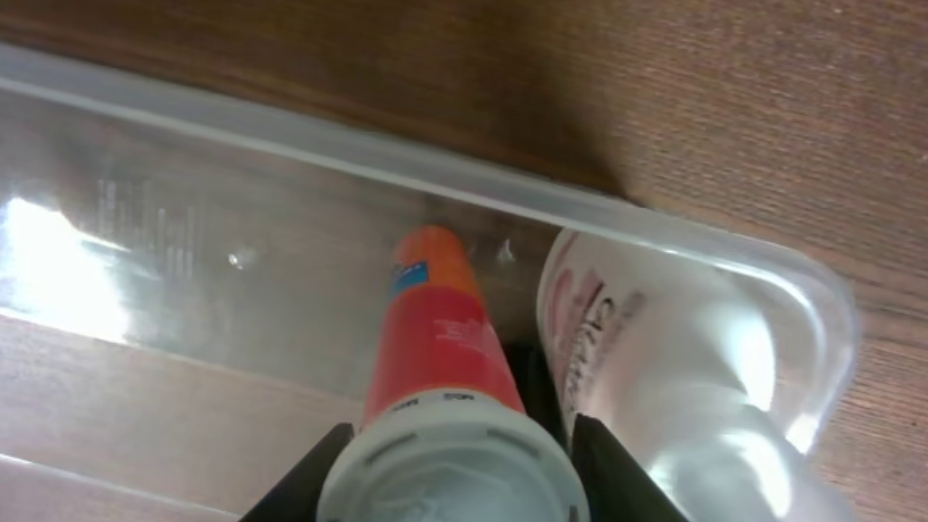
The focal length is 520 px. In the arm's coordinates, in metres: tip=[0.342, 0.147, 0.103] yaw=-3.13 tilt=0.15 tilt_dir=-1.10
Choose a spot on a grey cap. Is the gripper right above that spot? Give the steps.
Grey cap: pixel (448, 408)
Spot straight below the gripper: (465, 269)
Gap right in the picture ≈ 0.001 m
Gap up in the picture ≈ 0.021 m (measured parallel to the ground, though from here the point appears below the landing spot)
Picture right, in the arm's axes = (cos(yaw), sin(yaw)) = (cos(-3.13), sin(-3.13)) = (-1.000, -0.012)
Picture up, in the arm's axes = (-sin(yaw), cos(yaw)) = (0.012, -1.000)
Move = gap right × picture right + gap up × picture up = 0.001 × (-1.000, -0.012) + 0.021 × (0.012, -1.000) = (-0.001, -0.021) m
Target = tip + move = (0.342, 0.147) + (-0.001, -0.021) = (0.341, 0.126) m
Length of the move = √((-0.001)² + (-0.021)²) = 0.021 m
Lined up (within 0.02 m)? 0.021 ≥ 0.02, so no
